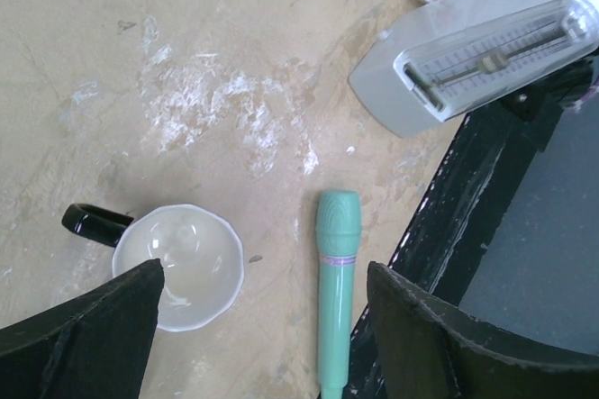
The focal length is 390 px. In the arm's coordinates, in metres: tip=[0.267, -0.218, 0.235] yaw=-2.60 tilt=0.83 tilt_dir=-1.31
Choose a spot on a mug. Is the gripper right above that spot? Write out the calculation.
Mug: pixel (182, 235)
Spot straight below the gripper: (219, 232)
Error right in the picture ≈ -0.023 m
Error up in the picture ≈ -0.002 m
Picture right, in the arm's axes = (cos(yaw), sin(yaw)) = (cos(-2.60), sin(-2.60)) = (-0.857, -0.516)
Picture up, in the arm's axes = (-sin(yaw), cos(yaw)) = (0.516, -0.857)
Move = error right × picture right + error up × picture up = -0.023 × (-0.857, -0.516) + (-0.002) × (0.516, -0.857) = (0.019, 0.014) m
New position = tip + move = (0.267, -0.218) + (0.019, 0.014) = (0.286, -0.204) m
Distance to move = √(0.019² + 0.014²) = 0.024 m
Lined up (within 0.02 m)? 0.024 ≥ 0.02, so no
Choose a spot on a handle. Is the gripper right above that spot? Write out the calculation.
Handle: pixel (95, 223)
Spot straight below the gripper: (219, 232)
Error right in the picture ≈ -0.076 m
Error up in the picture ≈ 0.007 m
Picture right, in the arm's axes = (cos(yaw), sin(yaw)) = (cos(-2.60), sin(-2.60)) = (-0.857, -0.516)
Picture up, in the arm's axes = (-sin(yaw), cos(yaw)) = (0.516, -0.857)
Move = error right × picture right + error up × picture up = -0.076 × (-0.857, -0.516) + 0.007 × (0.516, -0.857) = (0.069, 0.033) m
New position = tip + move = (0.267, -0.218) + (0.069, 0.033) = (0.336, -0.185) m
Distance to move = √(0.069² + 0.033²) = 0.076 m
Lined up (within 0.02 m)? 0.076 ≥ 0.02, so no
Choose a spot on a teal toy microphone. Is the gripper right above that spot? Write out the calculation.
Teal toy microphone: pixel (339, 214)
Spot straight below the gripper: (219, 232)
Error right in the picture ≈ 0.121 m
Error up in the picture ≈ 0.005 m
Picture right, in the arm's axes = (cos(yaw), sin(yaw)) = (cos(-2.60), sin(-2.60)) = (-0.857, -0.516)
Picture up, in the arm's axes = (-sin(yaw), cos(yaw)) = (0.516, -0.857)
Move = error right × picture right + error up × picture up = 0.121 × (-0.857, -0.516) + 0.005 × (0.516, -0.857) = (-0.101, -0.067) m
New position = tip + move = (0.267, -0.218) + (-0.101, -0.067) = (0.166, -0.285) m
Distance to move = √((-0.101)² + (-0.067)²) = 0.121 m
Lined up (within 0.02 m)? 0.121 ≥ 0.02, so no
